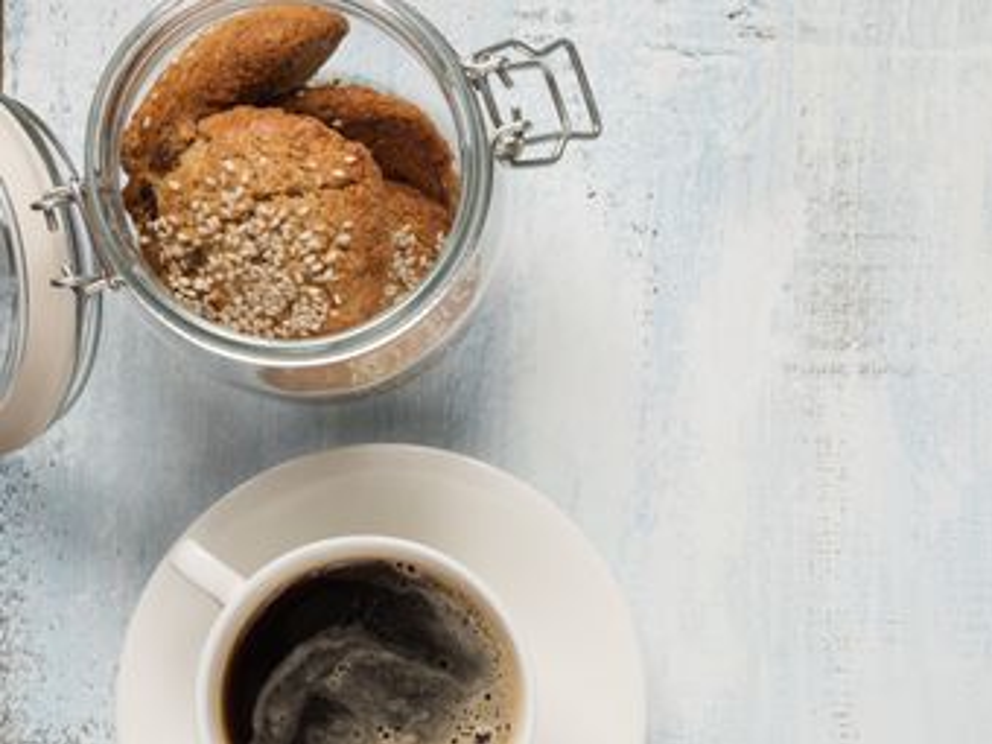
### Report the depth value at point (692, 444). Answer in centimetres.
87.3 centimetres.

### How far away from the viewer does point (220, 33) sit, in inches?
31.4 inches.

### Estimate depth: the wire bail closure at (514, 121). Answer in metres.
0.801 metres.

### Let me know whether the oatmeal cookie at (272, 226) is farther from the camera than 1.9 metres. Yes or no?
No.

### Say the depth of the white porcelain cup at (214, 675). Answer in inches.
31.3 inches.

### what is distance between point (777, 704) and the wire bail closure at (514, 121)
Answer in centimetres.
18.7 centimetres.

